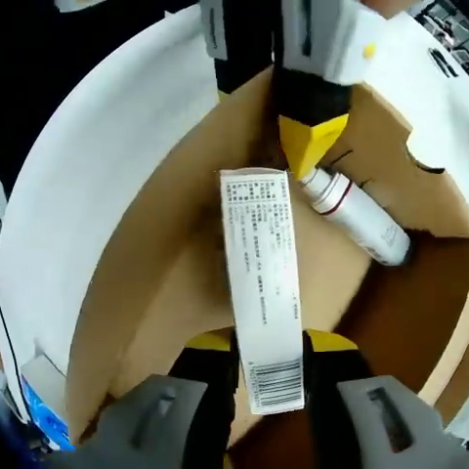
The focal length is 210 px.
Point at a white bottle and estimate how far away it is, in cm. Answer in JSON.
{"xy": [339, 199], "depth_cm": 12.5}
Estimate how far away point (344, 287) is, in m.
0.15
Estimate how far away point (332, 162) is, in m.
0.13
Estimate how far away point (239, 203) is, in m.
0.08
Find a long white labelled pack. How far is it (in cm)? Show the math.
Location: (259, 234)
Endpoints: (232, 293), (298, 286)
Apparent size = √((298 - 232)² + (293 - 286)²) = 66 px
Real size ≈ 2.7 cm
Distance = focal length × real size / apparent size = 210 × 2.7 / 66 = 8.6 cm
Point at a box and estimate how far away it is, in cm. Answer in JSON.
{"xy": [156, 293], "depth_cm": 12.6}
